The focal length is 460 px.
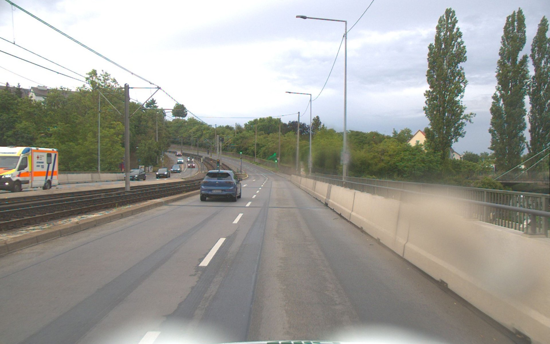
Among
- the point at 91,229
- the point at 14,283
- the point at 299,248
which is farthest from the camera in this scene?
the point at 91,229

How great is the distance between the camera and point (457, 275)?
605 centimetres

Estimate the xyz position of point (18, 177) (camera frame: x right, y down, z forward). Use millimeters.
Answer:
(-15119, 463, 26806)

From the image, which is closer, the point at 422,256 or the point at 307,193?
the point at 422,256

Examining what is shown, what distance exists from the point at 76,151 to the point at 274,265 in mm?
63495

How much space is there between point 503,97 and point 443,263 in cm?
7757

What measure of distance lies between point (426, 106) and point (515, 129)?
13982 mm

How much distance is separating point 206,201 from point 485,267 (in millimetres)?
18386

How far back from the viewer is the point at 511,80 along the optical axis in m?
73.5

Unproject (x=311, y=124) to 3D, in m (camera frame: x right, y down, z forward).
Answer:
(4.07, -5.43, 58.93)

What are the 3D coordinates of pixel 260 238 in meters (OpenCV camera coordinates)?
(-0.43, 1.50, 10.60)

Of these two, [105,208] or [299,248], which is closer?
[299,248]

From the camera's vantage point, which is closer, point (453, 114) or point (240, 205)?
point (240, 205)

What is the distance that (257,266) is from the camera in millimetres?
7387

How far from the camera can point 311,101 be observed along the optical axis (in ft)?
194

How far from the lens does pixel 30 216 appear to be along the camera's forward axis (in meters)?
14.7

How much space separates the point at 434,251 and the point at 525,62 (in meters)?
77.9

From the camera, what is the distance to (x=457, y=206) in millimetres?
11728

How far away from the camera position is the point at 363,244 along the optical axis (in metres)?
9.94

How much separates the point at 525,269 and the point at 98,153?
222 feet

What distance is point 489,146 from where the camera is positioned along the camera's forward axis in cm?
7777

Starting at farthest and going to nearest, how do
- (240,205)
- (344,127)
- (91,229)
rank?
(344,127), (240,205), (91,229)

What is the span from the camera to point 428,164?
6562 centimetres
